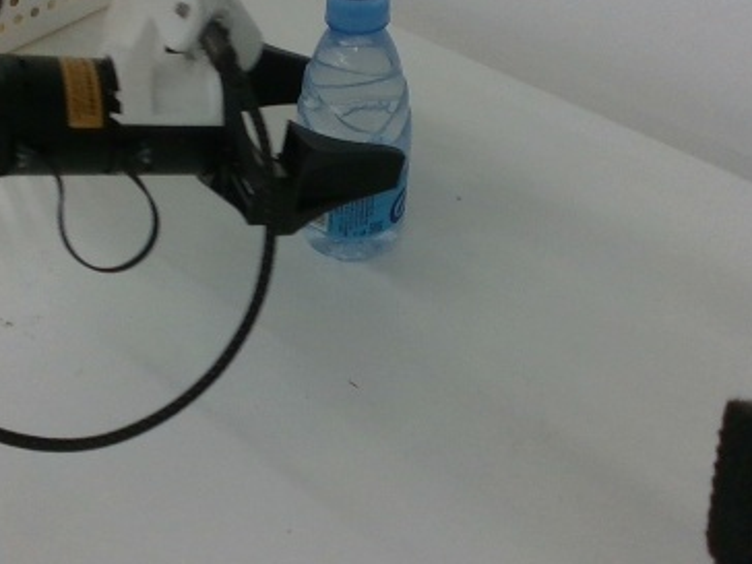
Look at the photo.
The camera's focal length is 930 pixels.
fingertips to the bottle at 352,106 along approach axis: 388 mm.
